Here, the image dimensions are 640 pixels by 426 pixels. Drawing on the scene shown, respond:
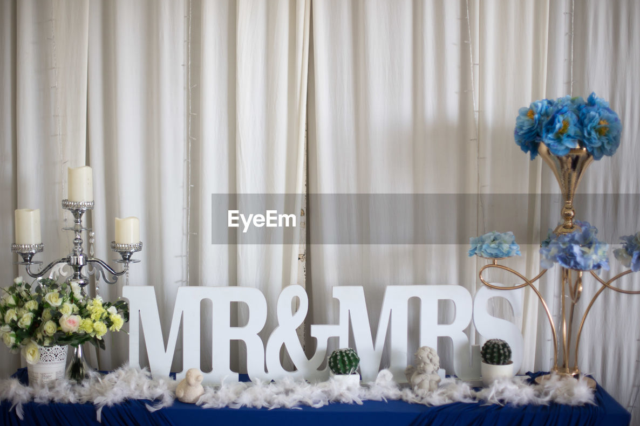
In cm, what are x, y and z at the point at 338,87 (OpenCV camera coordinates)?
(7, -45, 177)

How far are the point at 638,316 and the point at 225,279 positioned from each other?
4.84ft

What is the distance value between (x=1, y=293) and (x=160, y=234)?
0.63 meters

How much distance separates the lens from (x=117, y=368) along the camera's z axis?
183 centimetres

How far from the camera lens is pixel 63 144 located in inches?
70.3

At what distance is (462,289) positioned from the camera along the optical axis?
64.0 inches

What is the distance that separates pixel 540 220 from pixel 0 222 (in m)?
1.98

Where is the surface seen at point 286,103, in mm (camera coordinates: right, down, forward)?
(-122, -396, 1763)

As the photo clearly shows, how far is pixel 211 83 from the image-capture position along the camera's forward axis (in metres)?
1.76

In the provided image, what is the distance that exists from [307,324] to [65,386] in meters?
0.84

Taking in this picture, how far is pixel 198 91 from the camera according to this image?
1805mm

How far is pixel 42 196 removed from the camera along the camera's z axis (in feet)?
5.89

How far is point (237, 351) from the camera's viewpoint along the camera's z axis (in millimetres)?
1835

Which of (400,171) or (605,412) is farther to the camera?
(400,171)

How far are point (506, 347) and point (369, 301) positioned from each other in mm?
488

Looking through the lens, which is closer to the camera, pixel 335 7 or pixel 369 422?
pixel 369 422

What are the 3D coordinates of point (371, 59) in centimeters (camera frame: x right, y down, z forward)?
(18, -55, 174)

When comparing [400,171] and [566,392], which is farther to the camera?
[400,171]

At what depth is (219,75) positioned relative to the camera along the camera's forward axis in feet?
5.86

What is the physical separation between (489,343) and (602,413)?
13.7 inches

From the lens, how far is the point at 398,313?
1.63m
